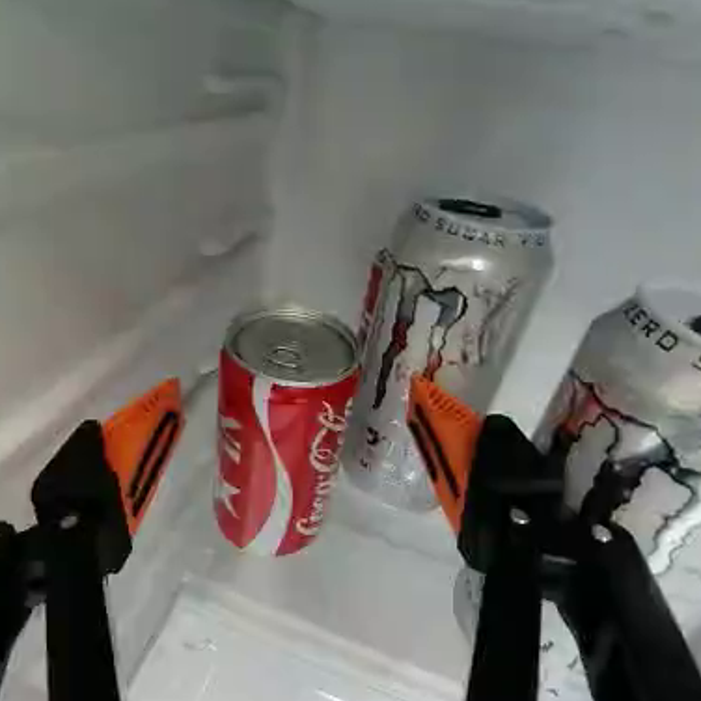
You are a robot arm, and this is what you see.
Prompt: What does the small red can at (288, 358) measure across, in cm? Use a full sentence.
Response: In reality, the small red can at (288, 358) is 4.7 centimeters wide.

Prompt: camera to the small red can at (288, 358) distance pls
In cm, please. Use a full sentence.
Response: In this image, the depth of the small red can at (288, 358) is roughly 16.4 centimeters.

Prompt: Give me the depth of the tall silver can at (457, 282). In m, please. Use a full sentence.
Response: The distance from the camera to the tall silver can at (457, 282) is 0.182 meters.

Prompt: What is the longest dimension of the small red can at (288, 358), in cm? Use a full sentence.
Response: Measured end to end, the small red can at (288, 358) is approximately 10.7 centimeters.

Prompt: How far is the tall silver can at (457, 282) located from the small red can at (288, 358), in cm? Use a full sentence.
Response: The tall silver can at (457, 282) and the small red can at (288, 358) sit about 7.7 centimeters from each other.

